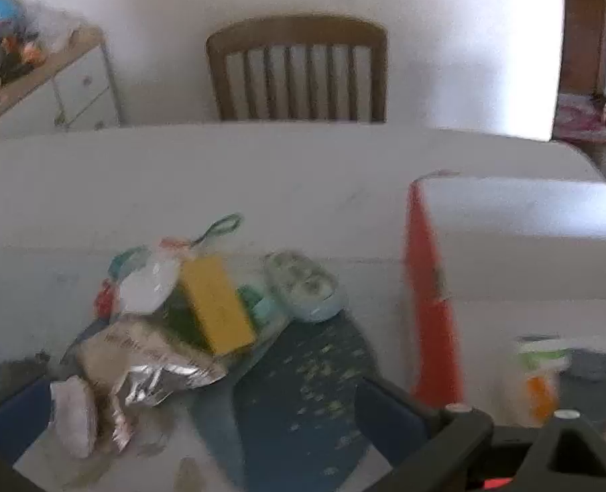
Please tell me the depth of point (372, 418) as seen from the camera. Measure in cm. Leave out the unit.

12.1

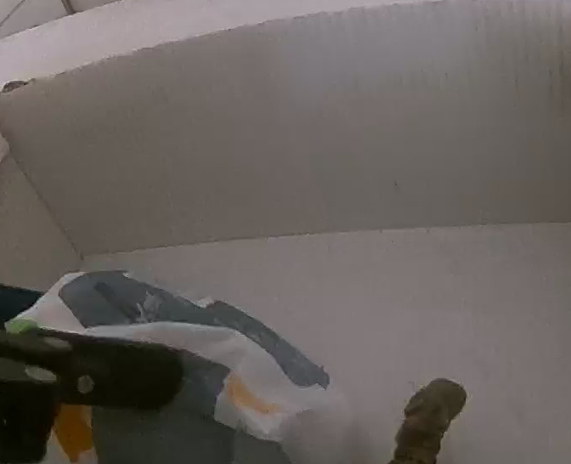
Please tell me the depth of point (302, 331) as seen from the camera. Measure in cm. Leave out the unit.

26.3

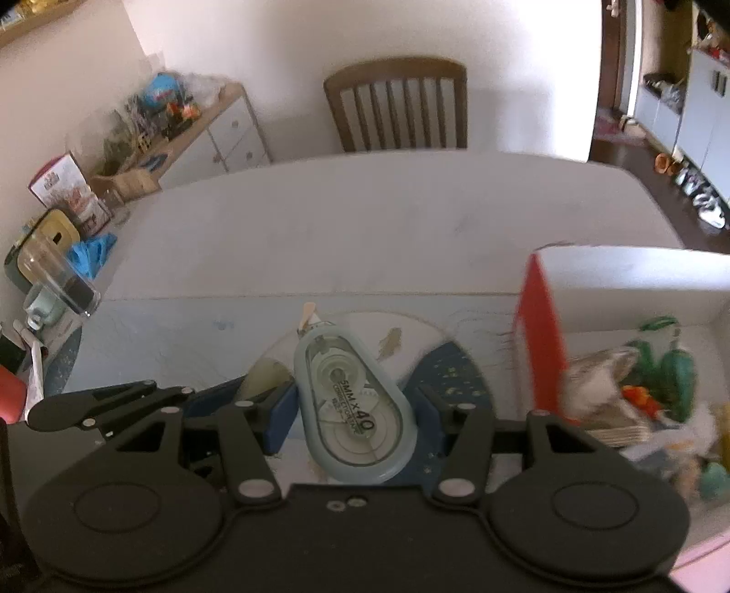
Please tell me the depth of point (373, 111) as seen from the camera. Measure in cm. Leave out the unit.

100.6

